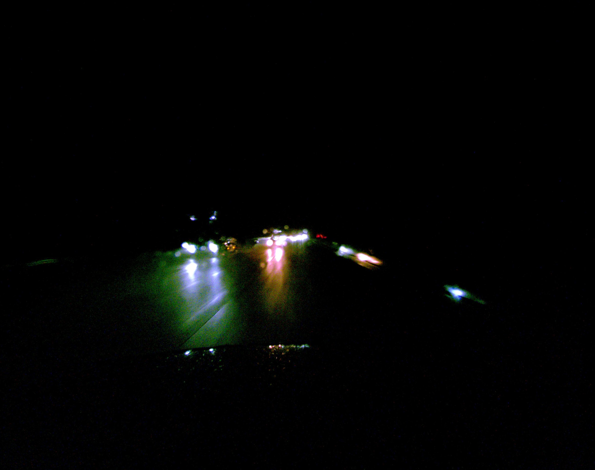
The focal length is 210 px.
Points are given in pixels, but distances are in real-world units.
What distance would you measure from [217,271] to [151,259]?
1184cm

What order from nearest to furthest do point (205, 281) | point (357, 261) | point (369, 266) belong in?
point (205, 281), point (369, 266), point (357, 261)

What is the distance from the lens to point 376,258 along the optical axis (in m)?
8.49

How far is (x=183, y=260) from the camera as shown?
1618cm

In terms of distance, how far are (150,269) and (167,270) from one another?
4.23 feet

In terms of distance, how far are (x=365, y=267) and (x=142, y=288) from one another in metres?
8.77

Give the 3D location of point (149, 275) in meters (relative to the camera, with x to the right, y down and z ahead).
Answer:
(-7.02, 1.80, 9.84)

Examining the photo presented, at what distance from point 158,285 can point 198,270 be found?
312 cm

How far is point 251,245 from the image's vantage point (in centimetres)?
2841

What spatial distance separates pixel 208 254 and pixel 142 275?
7.21 metres

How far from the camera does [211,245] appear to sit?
56.4 ft

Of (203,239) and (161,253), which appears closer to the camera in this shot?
(203,239)

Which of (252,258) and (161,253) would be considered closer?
(252,258)

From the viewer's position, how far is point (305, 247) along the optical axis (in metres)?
26.3

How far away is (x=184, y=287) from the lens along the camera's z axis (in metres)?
7.28

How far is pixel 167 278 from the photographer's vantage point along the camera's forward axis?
8.92 meters

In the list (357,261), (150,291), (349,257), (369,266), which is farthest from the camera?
(349,257)

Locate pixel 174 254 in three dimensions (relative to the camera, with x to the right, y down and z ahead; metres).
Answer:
(-12.89, 1.74, 21.74)

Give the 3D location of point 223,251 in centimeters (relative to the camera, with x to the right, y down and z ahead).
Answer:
(-658, 124, 1841)

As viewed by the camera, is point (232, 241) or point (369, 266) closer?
point (369, 266)

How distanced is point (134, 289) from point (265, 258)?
349 inches

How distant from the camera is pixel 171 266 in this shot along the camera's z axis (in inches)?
505

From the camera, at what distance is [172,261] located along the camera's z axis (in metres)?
15.9
